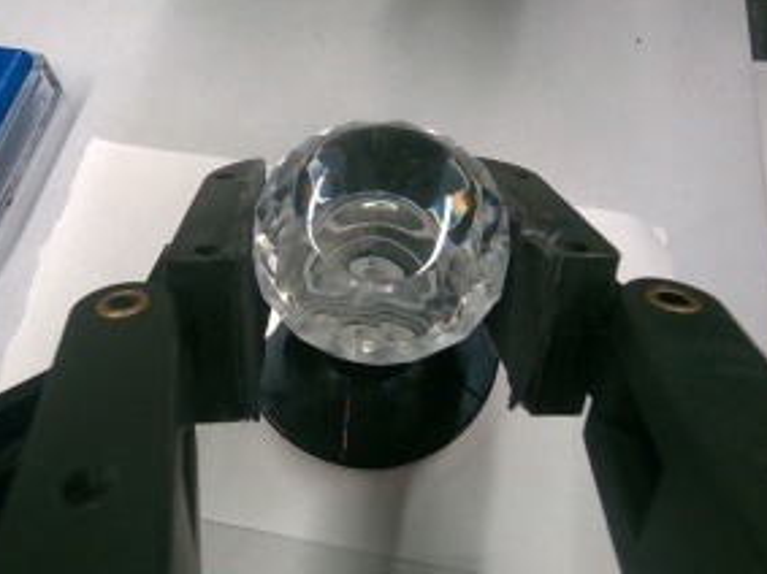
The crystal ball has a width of 37 millimetres.
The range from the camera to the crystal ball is 82 millimetres.
